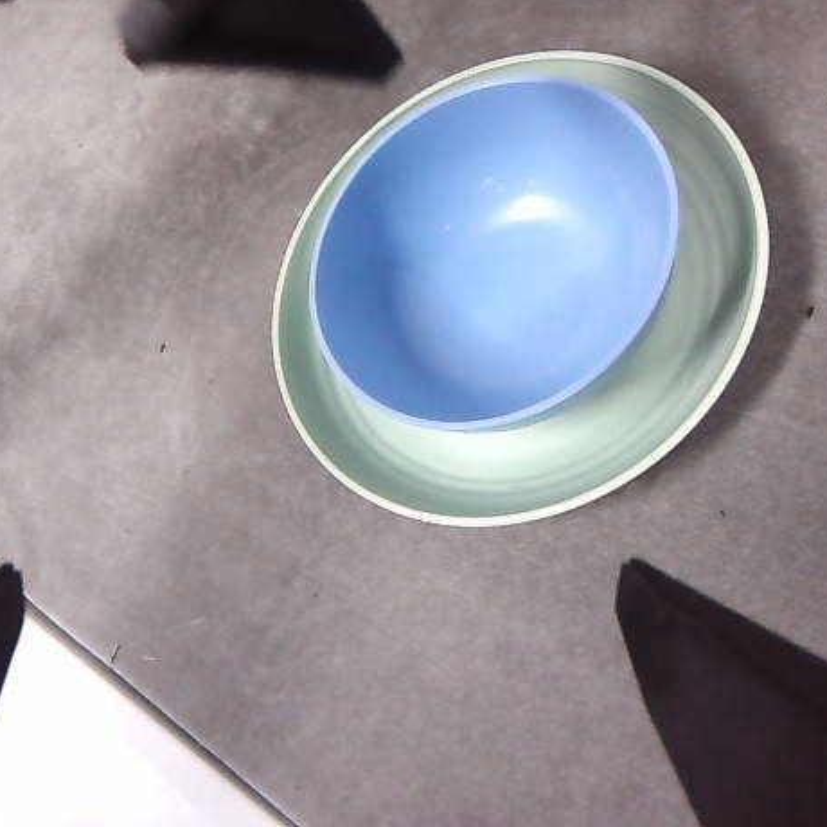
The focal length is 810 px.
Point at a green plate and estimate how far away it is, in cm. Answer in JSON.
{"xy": [531, 471], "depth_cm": 31.2}
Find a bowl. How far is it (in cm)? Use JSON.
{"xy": [495, 250], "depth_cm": 34.8}
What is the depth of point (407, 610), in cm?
32.6
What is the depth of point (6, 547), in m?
0.457
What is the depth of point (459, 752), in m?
0.300
